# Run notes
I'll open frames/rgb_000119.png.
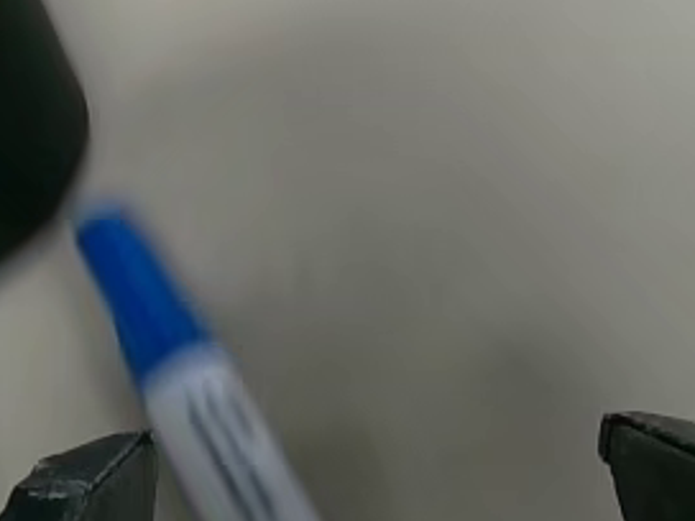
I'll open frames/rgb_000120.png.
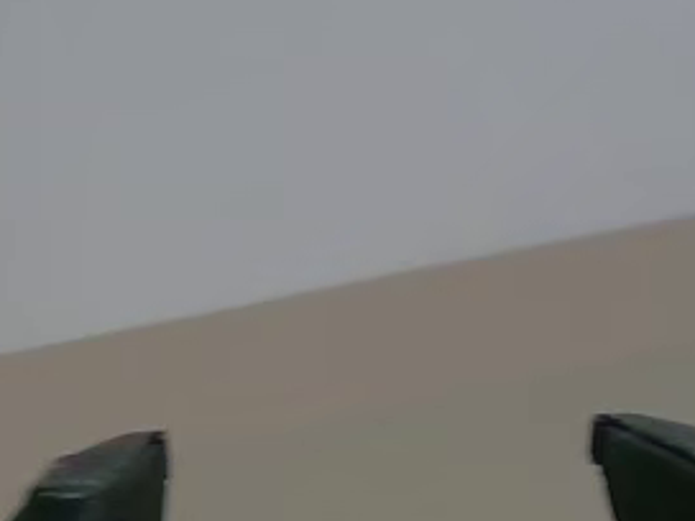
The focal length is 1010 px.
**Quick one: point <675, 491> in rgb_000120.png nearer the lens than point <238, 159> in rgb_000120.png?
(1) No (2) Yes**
(2)

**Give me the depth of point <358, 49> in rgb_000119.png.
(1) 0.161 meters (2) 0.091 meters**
(1)

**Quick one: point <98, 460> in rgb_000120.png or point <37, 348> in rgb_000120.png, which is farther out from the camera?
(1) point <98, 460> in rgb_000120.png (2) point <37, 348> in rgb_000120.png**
(2)

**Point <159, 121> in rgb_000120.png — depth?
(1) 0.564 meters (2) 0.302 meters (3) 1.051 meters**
(1)

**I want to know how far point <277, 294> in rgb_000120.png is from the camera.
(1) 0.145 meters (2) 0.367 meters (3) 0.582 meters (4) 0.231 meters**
(3)

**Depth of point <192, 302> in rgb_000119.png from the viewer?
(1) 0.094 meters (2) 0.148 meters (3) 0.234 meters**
(2)

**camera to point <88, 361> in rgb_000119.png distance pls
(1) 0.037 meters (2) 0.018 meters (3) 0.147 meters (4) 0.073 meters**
(3)

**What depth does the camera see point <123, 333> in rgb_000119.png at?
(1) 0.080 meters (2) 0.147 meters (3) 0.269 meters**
(2)

